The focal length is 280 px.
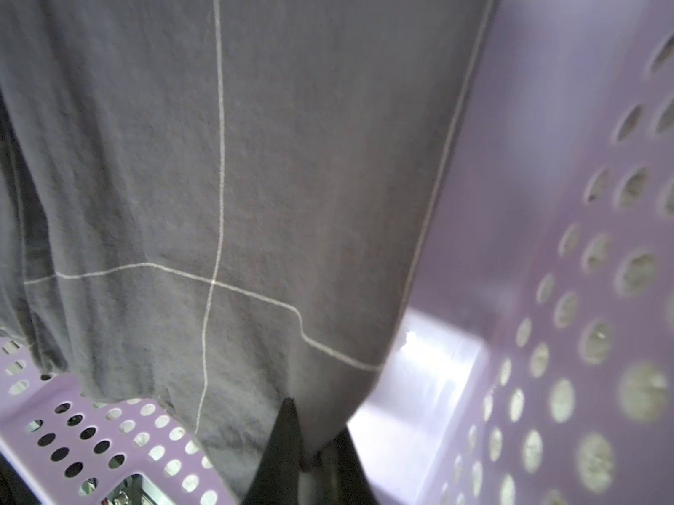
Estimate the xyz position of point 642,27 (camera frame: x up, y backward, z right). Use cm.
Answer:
(5.8, -8.6, 8.4)

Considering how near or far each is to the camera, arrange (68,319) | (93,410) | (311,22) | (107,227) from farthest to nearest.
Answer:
1. (93,410)
2. (68,319)
3. (107,227)
4. (311,22)

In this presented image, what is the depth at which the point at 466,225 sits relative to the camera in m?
0.114

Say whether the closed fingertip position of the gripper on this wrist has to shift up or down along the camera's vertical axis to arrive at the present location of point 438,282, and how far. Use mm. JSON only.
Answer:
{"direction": "up", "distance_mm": 39}

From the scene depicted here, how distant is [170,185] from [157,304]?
50 millimetres

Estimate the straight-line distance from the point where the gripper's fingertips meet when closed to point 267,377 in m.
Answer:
0.022

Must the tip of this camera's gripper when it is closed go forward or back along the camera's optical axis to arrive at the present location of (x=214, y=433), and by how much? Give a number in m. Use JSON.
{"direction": "forward", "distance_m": 0.035}

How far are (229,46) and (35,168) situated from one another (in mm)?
83

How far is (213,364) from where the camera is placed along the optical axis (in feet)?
0.365

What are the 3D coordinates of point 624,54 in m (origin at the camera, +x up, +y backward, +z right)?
(0.053, -0.088, 0.081)

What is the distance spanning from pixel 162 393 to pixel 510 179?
0.176 metres

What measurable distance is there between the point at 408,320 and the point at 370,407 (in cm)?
5.1

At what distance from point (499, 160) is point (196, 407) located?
158mm

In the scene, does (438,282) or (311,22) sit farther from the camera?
(438,282)

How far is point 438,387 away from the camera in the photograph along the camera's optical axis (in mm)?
133

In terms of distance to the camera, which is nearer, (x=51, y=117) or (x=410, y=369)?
(x=51, y=117)

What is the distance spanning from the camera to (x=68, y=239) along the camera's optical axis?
0.097 m

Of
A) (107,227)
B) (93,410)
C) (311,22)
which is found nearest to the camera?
(311,22)

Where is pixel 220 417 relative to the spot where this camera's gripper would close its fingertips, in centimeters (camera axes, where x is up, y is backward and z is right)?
(-1.9, -2.9, -4.5)

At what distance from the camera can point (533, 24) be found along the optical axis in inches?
3.72

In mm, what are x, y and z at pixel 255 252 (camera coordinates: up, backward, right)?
(0, -89, -26)

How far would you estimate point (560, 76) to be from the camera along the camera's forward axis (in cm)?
9.5

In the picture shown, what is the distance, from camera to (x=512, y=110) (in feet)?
0.332

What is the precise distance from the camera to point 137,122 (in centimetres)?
8.2

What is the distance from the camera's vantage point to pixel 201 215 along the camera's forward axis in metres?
0.087

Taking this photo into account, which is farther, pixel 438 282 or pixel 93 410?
pixel 93 410
